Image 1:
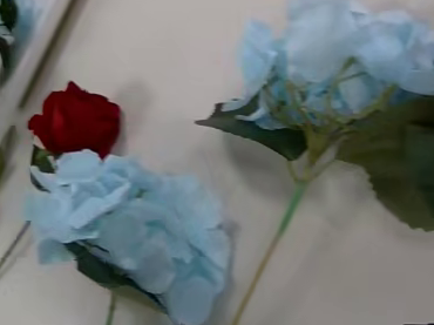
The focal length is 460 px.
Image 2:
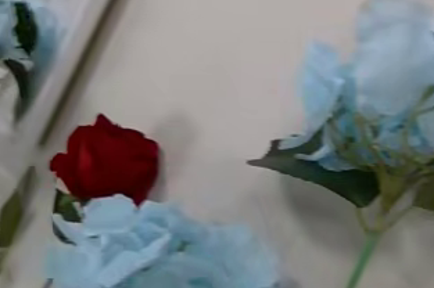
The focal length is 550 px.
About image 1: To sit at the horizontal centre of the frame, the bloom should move right.
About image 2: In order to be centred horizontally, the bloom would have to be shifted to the right.
